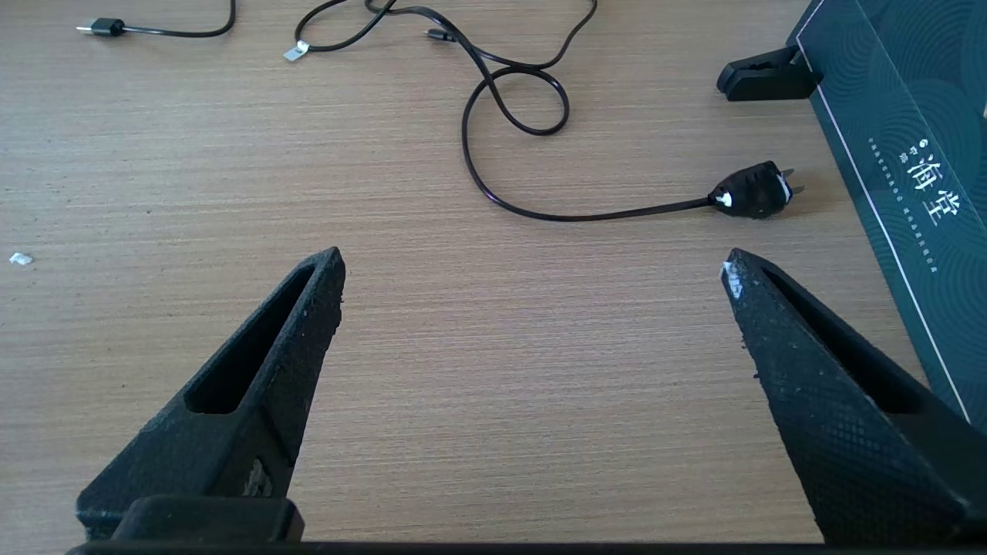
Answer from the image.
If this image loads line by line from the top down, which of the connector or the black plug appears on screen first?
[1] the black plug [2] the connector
2
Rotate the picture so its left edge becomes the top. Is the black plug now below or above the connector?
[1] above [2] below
2
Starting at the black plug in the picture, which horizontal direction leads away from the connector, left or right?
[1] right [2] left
1
